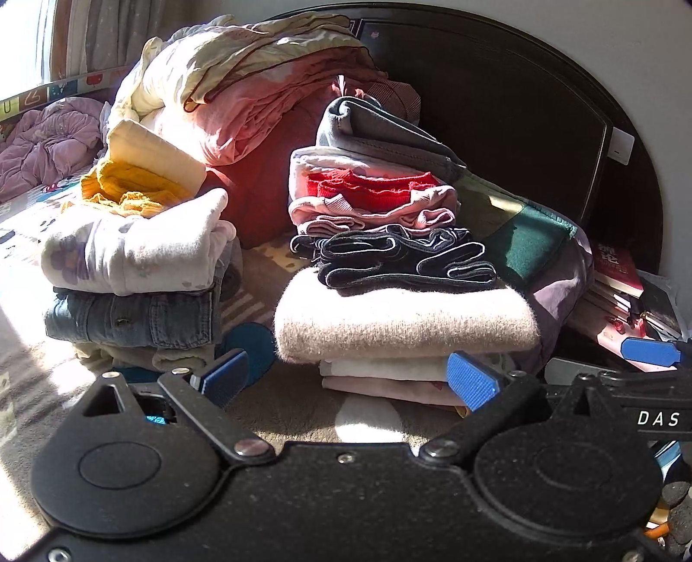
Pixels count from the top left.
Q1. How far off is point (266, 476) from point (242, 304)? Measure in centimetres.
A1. 36.3

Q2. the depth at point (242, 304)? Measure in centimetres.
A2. 39.6

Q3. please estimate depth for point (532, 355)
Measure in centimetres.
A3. 41.0

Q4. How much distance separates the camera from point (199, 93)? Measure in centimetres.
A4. 44.3

